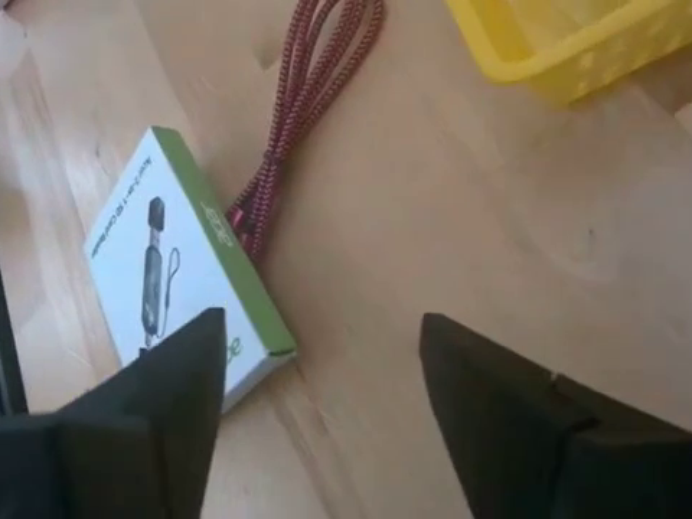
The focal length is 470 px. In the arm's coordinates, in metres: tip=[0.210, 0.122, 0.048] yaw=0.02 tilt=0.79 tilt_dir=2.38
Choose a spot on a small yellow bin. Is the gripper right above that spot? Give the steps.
Small yellow bin: pixel (561, 45)
Where the gripper would land: (430, 338)
Gap right in the picture ≈ 0.050 m
Gap up in the picture ≈ 0.058 m
Picture right, in the arm's axes = (cos(yaw), sin(yaw)) = (cos(0.02), sin(0.02)) = (1.000, 0.020)
Picture up, in the arm's axes = (-sin(yaw), cos(yaw)) = (-0.020, 1.000)
Move = gap right * picture right + gap up * picture up = 0.050 * (1.000, 0.020) + 0.058 * (-0.020, 1.000) = (0.049, 0.059) m
Target = tip + move = (0.210, 0.122) + (0.049, 0.059) = (0.259, 0.181) m
Length of the move = sqrt(0.049^2 + 0.059^2) = 0.077 m
Lined up (within 0.02 m)? 0.077 >= 0.02, so no
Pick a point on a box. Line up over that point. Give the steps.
Box: pixel (170, 265)
Where the gripper would land: (430, 338)
Gap right in the picture ≈ -0.094 m
Gap up in the picture ≈ 0.029 m
Picture right, in the arm's axes = (cos(yaw), sin(yaw)) = (cos(0.02), sin(0.02)) = (1.000, 0.020)
Picture up, in the arm's axes = (-sin(yaw), cos(yaw)) = (-0.020, 1.000)
Move = gap right * picture right + gap up * picture up = -0.094 * (1.000, 0.020) + 0.029 * (-0.020, 1.000) = (-0.095, 0.027) m
Target = tip + move = (0.210, 0.122) + (-0.095, 0.027) = (0.115, 0.149) m
Length of the move = sqrt((-0.095)^2 + 0.027^2) = 0.099 m
Lined up already (within 0.02 m)? 0.099 >= 0.02, so no
